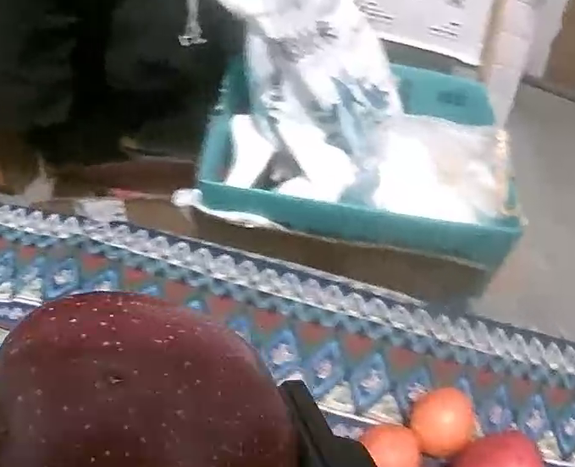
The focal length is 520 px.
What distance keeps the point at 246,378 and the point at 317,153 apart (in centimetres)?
49.4

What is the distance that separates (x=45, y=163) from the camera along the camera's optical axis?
94.4 centimetres

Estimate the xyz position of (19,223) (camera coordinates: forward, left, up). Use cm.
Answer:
(42.2, 23.7, 1.0)

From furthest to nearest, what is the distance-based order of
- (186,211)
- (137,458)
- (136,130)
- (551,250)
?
(551,250), (136,130), (186,211), (137,458)

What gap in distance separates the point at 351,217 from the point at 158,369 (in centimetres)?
44.6

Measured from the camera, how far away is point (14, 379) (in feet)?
0.26

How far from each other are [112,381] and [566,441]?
1.334 ft

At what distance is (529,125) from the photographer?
4.379 feet

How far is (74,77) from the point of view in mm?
606

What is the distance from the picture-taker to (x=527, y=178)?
46.28 inches

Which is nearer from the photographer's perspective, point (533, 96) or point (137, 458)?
point (137, 458)

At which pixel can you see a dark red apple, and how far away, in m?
(134, 447), 0.073 m

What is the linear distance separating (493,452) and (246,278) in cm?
22.5

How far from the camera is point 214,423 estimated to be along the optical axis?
8.1 centimetres

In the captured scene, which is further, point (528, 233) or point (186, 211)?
point (528, 233)

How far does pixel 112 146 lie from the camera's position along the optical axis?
0.91 meters

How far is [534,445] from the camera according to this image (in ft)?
0.97

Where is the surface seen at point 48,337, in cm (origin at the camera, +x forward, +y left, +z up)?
(8.4, 4.1, -1.9)
